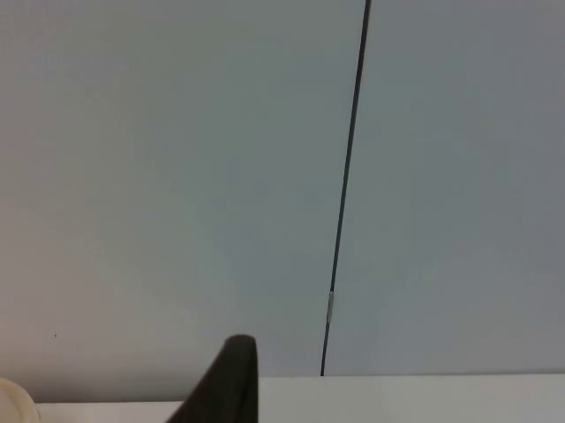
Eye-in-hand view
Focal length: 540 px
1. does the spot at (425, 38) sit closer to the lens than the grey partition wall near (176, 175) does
yes
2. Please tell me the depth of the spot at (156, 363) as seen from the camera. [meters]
0.601 m
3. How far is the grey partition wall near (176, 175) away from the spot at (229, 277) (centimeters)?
12.4 cm
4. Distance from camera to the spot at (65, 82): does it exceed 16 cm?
yes
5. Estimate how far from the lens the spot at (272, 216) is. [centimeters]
46.9 cm
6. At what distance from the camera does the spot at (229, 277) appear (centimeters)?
51.6 cm
